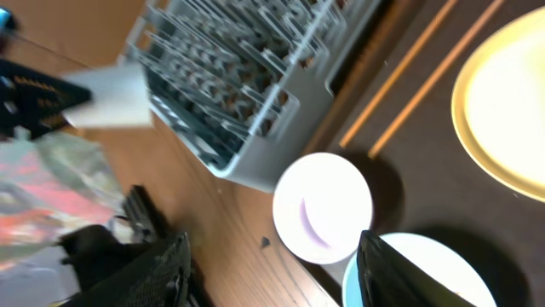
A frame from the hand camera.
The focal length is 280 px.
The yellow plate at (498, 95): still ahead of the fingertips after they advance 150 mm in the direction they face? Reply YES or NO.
YES.
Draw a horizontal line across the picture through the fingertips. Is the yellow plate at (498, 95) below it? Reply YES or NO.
NO.
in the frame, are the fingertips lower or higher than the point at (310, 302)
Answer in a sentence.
The fingertips are higher in the frame.
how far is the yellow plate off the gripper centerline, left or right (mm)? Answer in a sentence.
The lateral offset of the yellow plate from the gripper fingertips is 222 mm right.
